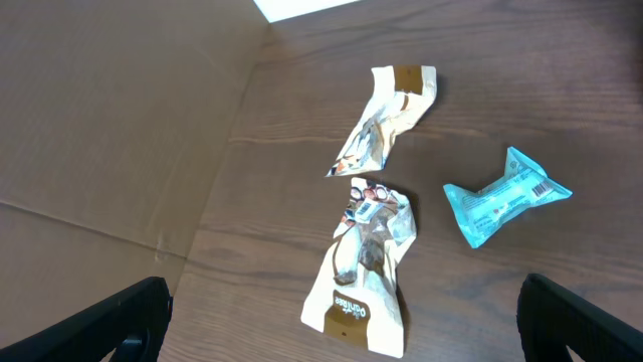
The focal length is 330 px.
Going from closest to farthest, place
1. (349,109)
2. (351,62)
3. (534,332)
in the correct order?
(534,332) < (349,109) < (351,62)

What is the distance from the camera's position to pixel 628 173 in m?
0.371

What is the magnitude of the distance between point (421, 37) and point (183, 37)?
44.2 centimetres

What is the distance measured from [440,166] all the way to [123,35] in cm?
53.4

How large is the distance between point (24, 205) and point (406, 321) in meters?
0.508

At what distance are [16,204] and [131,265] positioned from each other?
0.184 meters

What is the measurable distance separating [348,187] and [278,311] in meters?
0.219

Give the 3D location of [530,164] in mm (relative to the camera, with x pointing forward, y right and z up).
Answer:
(389, 248, 20)

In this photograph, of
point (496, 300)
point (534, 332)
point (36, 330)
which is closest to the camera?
point (534, 332)

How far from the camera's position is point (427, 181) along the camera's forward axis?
1.554 ft

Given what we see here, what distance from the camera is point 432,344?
39.1 centimetres

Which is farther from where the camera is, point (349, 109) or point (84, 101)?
point (349, 109)

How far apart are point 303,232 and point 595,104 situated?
440 millimetres

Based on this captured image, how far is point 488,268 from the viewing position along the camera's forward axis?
39.5cm

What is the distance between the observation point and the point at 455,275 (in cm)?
40.9

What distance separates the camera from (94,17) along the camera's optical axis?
0.480 meters

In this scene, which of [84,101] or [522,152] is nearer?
[522,152]

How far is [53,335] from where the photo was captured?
0.062m

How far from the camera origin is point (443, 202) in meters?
0.451

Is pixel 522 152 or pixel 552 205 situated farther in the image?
pixel 522 152

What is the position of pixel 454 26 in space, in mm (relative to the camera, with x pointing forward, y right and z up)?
(564, 227, 269)

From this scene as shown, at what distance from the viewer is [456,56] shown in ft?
1.762

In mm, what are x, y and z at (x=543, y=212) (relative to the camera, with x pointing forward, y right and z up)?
(393, 266, -38)
